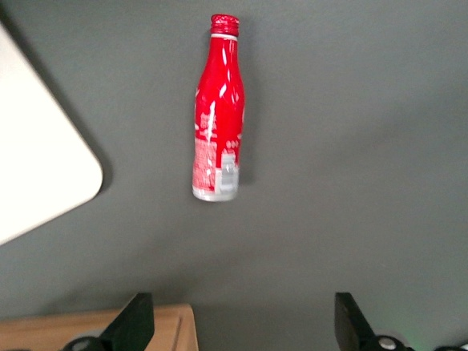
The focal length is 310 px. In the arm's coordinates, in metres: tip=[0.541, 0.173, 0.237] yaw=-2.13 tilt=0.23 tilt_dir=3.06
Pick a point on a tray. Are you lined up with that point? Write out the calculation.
Tray: at (40, 153)
Spot straight below the gripper: (232, 183)
Offset right in the picture ≈ -0.211 m
Offset up in the picture ≈ 0.036 m
Picture right, in the arm's axes = (cos(yaw), sin(yaw)) = (cos(-2.13), sin(-2.13)) = (-0.531, -0.848)
Picture up, in the arm's axes = (-sin(yaw), cos(yaw)) = (0.848, -0.531)
Move = offset right × picture right + offset up × picture up = -0.211 × (-0.531, -0.848) + 0.036 × (0.848, -0.531) = (0.143, 0.160) m
Goal = tip + move = (0.541, 0.173) + (0.143, 0.160) = (0.684, 0.333) m
Length of the move = √(0.143² + 0.160²) = 0.215 m
Lined up (within 0.02 m)? 0.215 ≥ 0.02, so no
